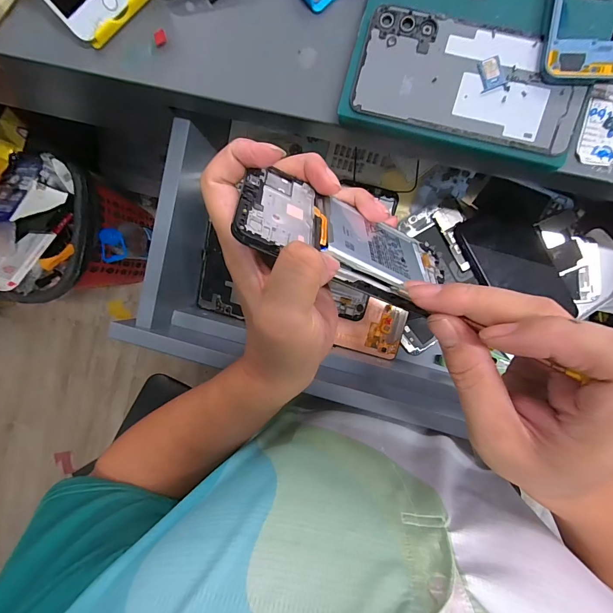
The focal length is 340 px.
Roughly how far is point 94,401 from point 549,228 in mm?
1258

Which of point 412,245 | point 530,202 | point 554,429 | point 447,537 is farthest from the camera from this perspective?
point 530,202

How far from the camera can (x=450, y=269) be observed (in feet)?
1.320

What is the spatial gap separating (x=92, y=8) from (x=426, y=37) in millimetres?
255

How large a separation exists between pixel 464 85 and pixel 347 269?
168 mm

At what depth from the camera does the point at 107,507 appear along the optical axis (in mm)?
257

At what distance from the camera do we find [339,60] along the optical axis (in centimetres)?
27.5

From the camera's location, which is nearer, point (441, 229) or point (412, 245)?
point (412, 245)

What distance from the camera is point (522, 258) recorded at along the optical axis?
0.384 meters

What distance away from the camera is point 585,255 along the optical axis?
1.267 ft

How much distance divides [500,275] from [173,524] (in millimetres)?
390

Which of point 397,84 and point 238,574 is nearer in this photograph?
point 238,574

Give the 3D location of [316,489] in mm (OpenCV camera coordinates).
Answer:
(7, 121, 222)

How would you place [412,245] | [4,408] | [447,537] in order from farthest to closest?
1. [4,408]
2. [412,245]
3. [447,537]

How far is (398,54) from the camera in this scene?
25.2 cm

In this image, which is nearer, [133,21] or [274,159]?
[274,159]

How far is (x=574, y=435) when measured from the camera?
14.5cm

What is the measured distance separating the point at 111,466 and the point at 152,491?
4.7 centimetres

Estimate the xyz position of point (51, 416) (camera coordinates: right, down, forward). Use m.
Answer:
(-0.836, 0.365, 1.125)

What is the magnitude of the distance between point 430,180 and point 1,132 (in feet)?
2.629

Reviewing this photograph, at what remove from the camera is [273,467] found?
0.790 ft

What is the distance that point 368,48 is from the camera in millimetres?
254

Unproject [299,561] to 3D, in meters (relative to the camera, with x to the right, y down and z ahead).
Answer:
(-0.004, 0.135, 0.175)
